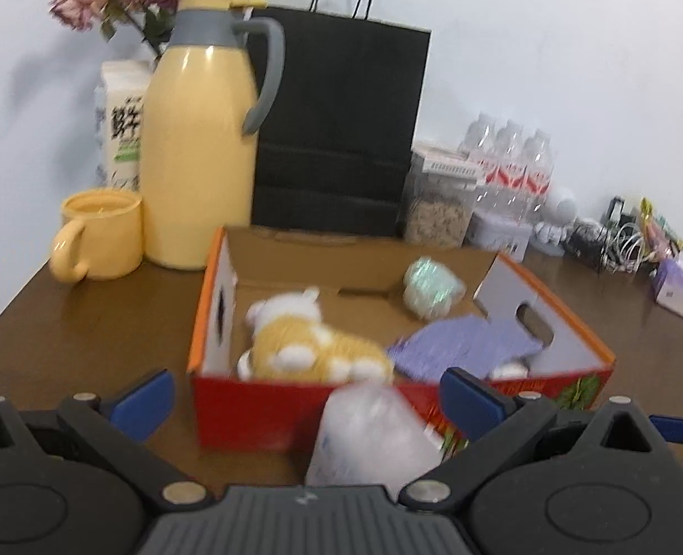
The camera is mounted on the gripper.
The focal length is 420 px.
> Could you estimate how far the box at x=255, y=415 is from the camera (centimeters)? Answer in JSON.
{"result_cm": 23.2}
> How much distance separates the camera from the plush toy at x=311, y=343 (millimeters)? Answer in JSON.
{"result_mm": 276}
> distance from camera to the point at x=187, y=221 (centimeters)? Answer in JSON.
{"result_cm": 43.1}
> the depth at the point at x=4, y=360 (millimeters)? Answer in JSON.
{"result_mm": 261}
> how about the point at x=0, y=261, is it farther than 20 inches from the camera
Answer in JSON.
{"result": true}
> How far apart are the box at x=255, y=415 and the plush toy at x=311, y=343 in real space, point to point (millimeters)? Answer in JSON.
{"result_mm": 65}
